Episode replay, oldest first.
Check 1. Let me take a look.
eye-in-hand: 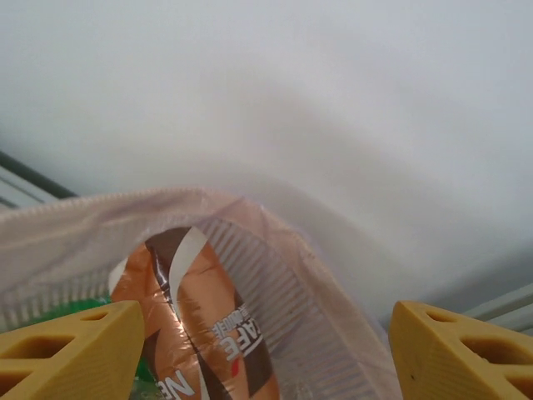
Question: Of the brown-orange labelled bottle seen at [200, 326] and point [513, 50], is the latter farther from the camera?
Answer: yes

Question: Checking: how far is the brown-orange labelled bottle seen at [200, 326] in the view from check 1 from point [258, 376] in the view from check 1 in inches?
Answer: 1.5 in

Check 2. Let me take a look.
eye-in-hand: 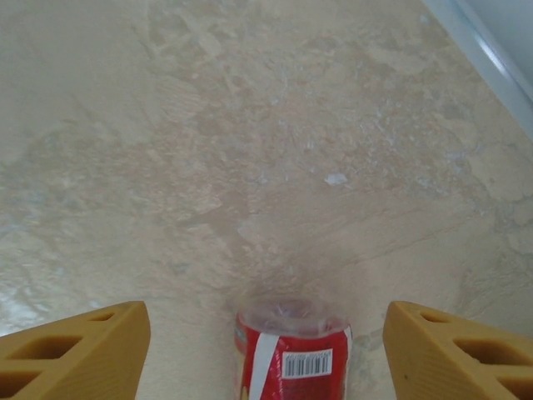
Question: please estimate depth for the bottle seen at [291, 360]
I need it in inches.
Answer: 5.9 in

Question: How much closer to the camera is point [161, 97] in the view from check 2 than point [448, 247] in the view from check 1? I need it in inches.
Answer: 7.0 in

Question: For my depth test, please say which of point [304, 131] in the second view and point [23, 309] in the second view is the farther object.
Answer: point [304, 131] in the second view

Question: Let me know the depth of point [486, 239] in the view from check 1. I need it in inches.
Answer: 14.3 in

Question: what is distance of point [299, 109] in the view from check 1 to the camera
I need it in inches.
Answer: 13.2 in

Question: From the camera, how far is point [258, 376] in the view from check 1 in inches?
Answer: 6.3 in

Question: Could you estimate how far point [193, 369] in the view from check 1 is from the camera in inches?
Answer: 6.0 in

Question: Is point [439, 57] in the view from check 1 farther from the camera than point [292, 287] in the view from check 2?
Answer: yes

